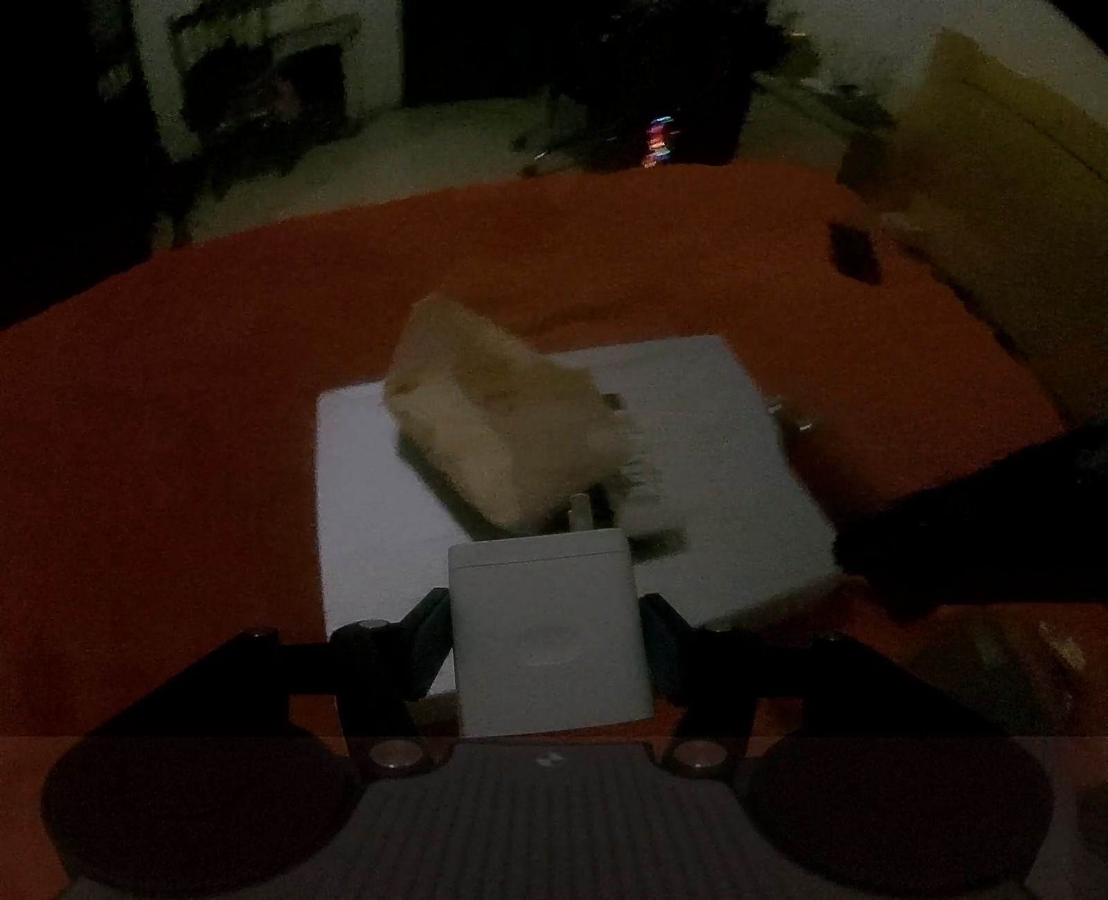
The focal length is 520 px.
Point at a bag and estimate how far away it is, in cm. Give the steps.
Location: (499, 423)
Edges: (465, 500), (541, 353)
Size in pixels = sqrt((541 - 465)^2 + (500 - 353)^2) = 165 px
True size: about 9.3 cm
Depth = focal length * true size / size in pixels = 520 * 9.3 / 165 = 29.3 cm
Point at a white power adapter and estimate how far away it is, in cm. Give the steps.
Location: (551, 637)
Edges: (454, 645), (640, 621)
Size in pixels = sqrt((640 - 454)^2 + (645 - 621)^2) = 188 px
True size: about 5.1 cm
Depth = focal length * true size / size in pixels = 520 * 5.1 / 188 = 14.1 cm
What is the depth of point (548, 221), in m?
0.609
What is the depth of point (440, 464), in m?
0.309
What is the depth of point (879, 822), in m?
0.041
